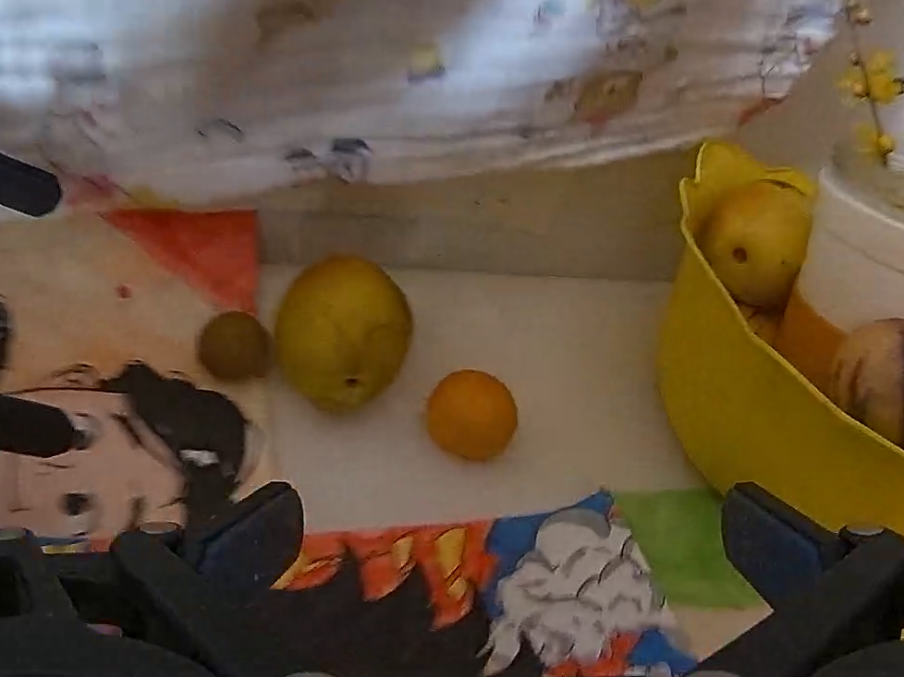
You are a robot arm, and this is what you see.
Would sliding the yellow fruit at (343, 332) a little leftward in the image bring it nearer to the small brown fruit at (897, 378)? No.
Scanning sideways across the image, starting from which edge, left or right, would the yellow bowl at (743, 411) turn up sooner? Right.
Someone behind the camera has a finger on the yellow fruit at (343, 332). Should I tell them to slide it left or right to reach the small brown fruit at (897, 378)? Right.
